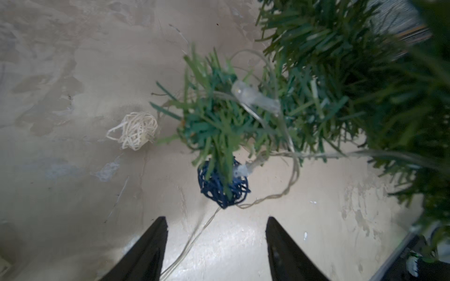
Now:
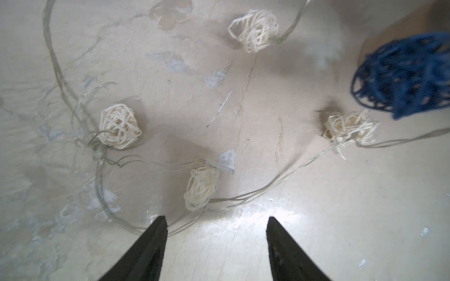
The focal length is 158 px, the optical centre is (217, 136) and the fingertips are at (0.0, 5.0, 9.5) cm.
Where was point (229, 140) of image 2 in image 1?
[132, 227]
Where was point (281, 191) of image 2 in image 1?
[194, 254]
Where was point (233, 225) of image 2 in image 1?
out of view
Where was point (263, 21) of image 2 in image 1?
[138, 126]
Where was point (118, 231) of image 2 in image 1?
out of view
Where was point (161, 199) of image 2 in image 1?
out of view
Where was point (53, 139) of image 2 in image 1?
out of view
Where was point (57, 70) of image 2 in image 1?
out of view
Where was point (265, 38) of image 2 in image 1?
[143, 138]
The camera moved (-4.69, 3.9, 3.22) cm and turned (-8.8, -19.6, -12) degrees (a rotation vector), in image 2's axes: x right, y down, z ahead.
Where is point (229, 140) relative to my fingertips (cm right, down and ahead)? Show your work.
Same point in image 1: (132, 227)
Lens distortion: small
With the camera's turn undone = (132, 227) rotated by (8.8, 19.6, 12) degrees = (184, 178)
Parallax in x = 184 − 229 = -45 px
Pixels from centre = 184 − 217 = -33 px
Depth = (focal length × move right − pixels from centre × move ahead) / parallax = (158 × (-4.69) − (-33) × 3.22) / (-45) = (-741.02 − (-106.26)) / (-45) = -634.76 / (-45) = 14.1 cm
Right of the camera = (x − centre x) × depth / focal length = (229 − 217) × 14.1 / 158 = 1.1 cm
Down from the camera = (y − centre y) × depth / focal length = (140 − 136) × 14.1 / 158 = 0.4 cm
Offset = (right, down, depth) − fingertips = (1.1, 0.4, 14.1) − (0.0, 5.0, 9.5) = (1.1, -4.6, 4.6) cm
Between the fingers? no
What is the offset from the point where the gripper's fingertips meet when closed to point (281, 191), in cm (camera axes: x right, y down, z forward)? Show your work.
Same point in image 1: (194, 254)
Lens distortion: small
With the camera's turn undone = (194, 254) rotated by (8.8, 19.6, 12) degrees = (229, 218)
Parallax in x = 229 − 281 = -52 px
Pixels from centre = 229 − 217 = 12 px
Depth = (focal length × move right − pixels from centre × move ahead) / parallax = (158 × (-4.69) − 12 × 3.22) / (-52) = (-741.02 − 38.64) / (-52) = -779.66 / (-52) = 15.0 cm
Right of the camera ≈ 6.1 cm
Down from the camera ≈ 4.9 cm
Offset = (right, down, depth) − fingertips = (6.1, 4.9, 15.0) − (0.0, 5.0, 9.5) = (6.1, -0.1, 5.5) cm
Between the fingers? no
